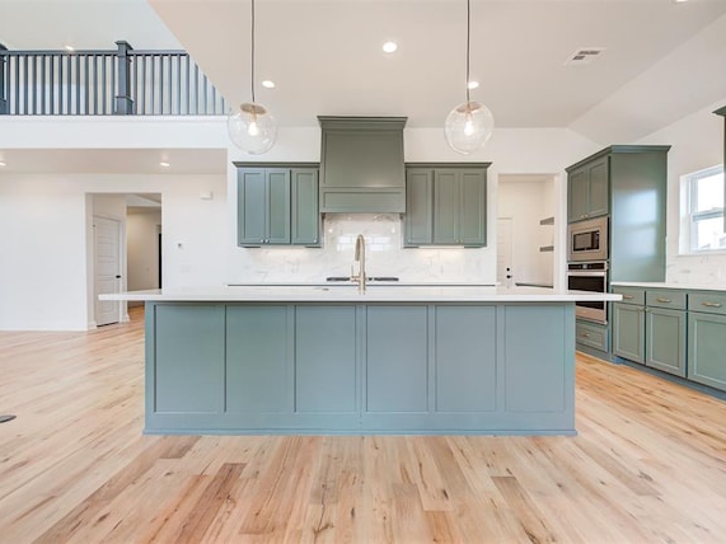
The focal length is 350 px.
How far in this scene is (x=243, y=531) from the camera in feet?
4.78

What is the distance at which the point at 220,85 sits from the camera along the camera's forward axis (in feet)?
11.9

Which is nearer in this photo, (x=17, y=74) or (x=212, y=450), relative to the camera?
(x=212, y=450)

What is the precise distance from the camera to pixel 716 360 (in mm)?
2902

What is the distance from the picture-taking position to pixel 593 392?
3111mm

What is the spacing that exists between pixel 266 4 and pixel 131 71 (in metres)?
4.00

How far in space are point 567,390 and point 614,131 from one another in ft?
12.4

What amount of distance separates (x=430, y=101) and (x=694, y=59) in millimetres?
2330

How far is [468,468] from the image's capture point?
1.92m

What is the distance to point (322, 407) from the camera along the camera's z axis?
91.0 inches

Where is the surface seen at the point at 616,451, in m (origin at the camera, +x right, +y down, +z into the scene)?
(1.53, 1.09, 2.11)

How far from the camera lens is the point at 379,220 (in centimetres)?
484

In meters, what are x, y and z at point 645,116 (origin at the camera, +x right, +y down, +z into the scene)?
(3.22, -1.78, 3.99)

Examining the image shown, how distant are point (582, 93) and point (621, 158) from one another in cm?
86

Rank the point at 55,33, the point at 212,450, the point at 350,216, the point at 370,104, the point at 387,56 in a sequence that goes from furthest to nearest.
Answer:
1. the point at 55,33
2. the point at 350,216
3. the point at 370,104
4. the point at 387,56
5. the point at 212,450

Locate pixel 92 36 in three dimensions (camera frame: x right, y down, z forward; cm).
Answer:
(-504, -439, 649)

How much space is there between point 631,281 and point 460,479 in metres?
3.46

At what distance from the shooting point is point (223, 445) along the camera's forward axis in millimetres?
2184

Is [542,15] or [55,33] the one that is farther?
[55,33]

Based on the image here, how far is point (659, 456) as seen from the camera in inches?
80.5

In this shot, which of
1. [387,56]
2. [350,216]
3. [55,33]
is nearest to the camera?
[387,56]

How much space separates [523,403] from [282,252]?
3.54 meters

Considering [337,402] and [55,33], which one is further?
[55,33]
